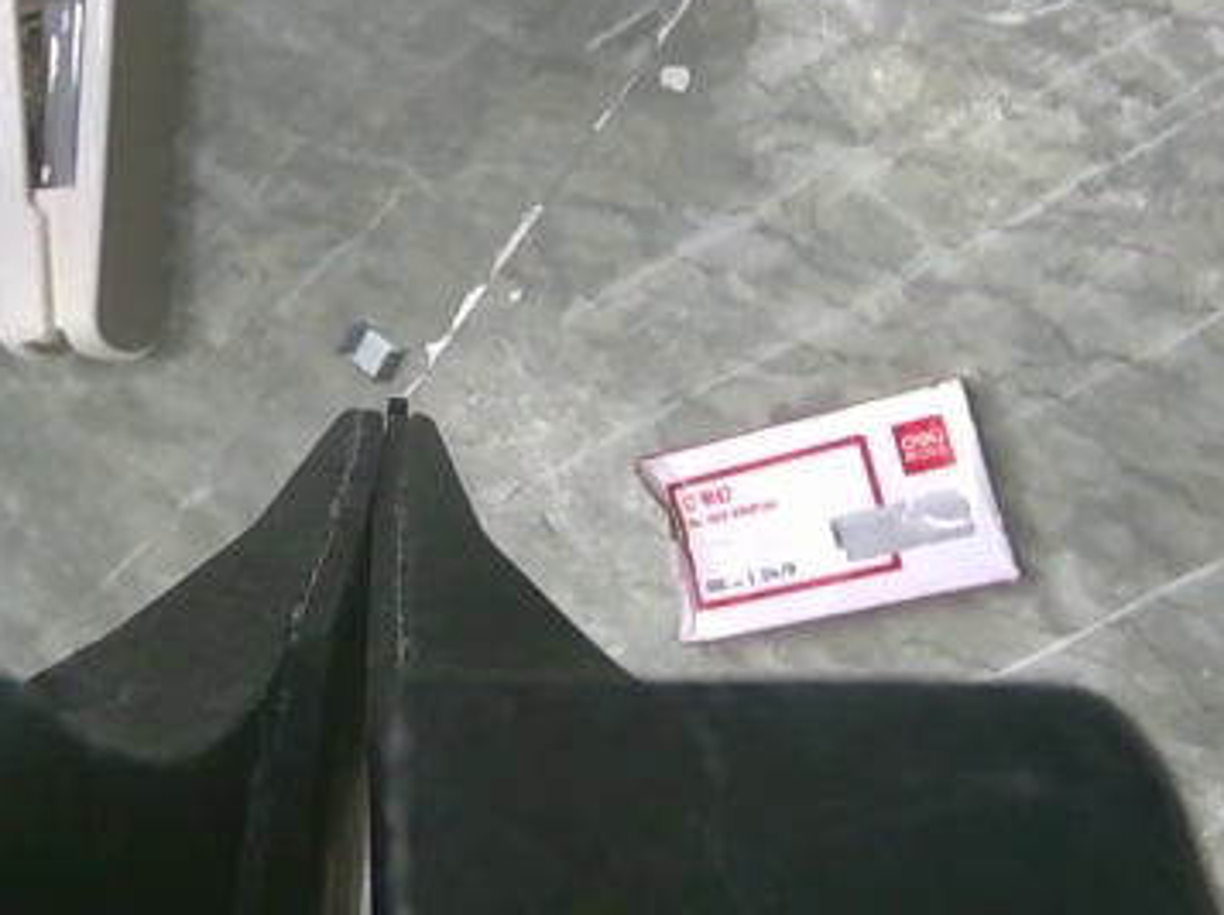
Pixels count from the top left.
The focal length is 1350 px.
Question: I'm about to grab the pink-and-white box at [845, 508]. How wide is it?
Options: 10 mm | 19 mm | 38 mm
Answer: 38 mm

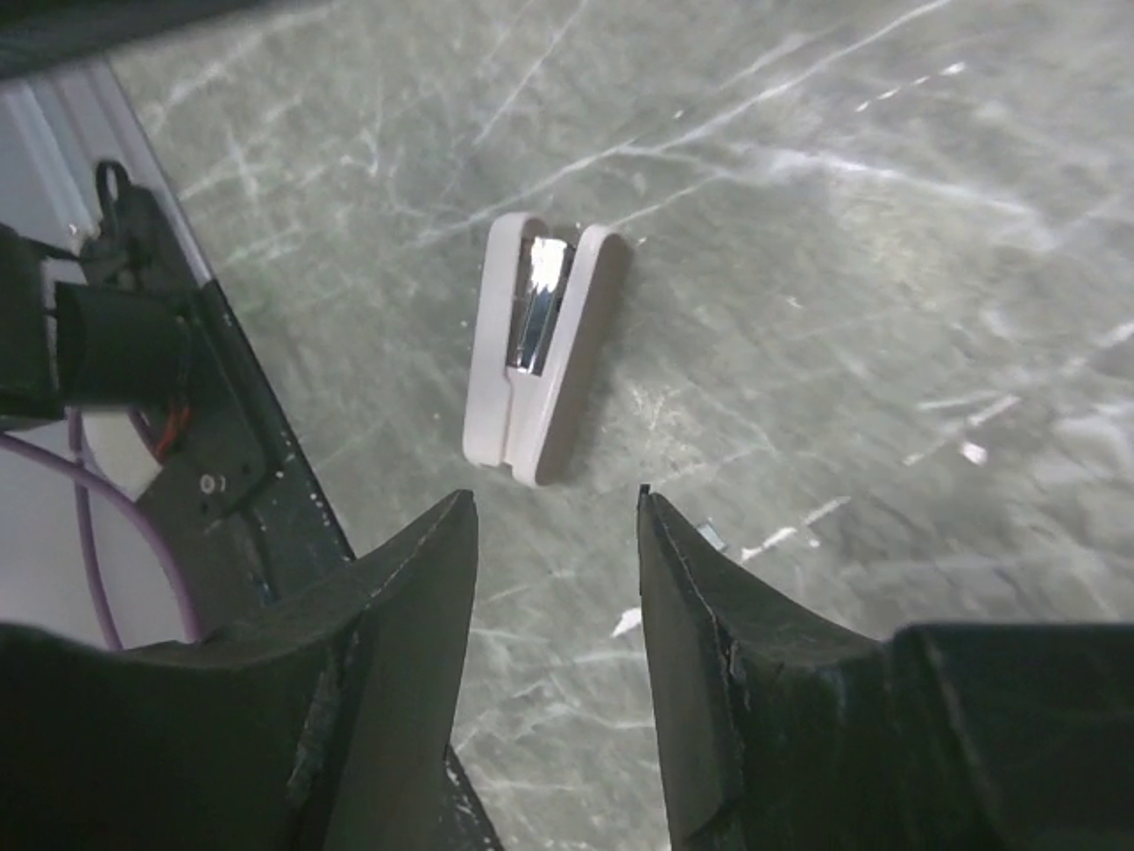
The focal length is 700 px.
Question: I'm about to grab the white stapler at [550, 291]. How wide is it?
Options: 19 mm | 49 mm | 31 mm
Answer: 49 mm

